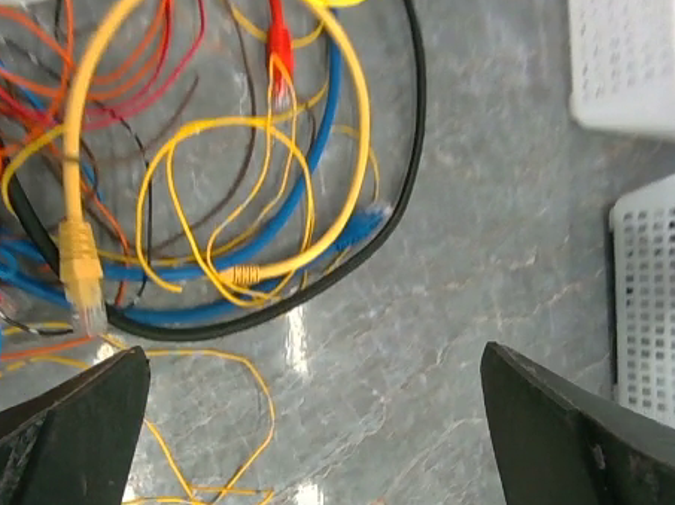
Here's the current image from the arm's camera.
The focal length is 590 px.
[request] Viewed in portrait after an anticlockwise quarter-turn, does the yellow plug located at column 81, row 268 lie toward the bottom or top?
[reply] Bottom
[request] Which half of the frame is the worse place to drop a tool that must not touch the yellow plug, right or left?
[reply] Left
